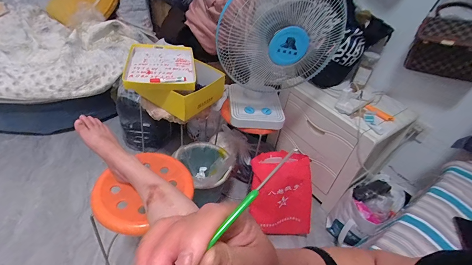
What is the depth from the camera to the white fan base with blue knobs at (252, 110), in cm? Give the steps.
Edge pixels: (221, 106), (285, 120)
True size across the line of sight ≈ 27.6 cm
Apparent size = √((285 - 221)² + (120 - 106)²) = 66 px
Focal length ≈ 260 px
Distance = focal length × true size / apparent size = 260 × 27.6 / 66 = 108.7 cm
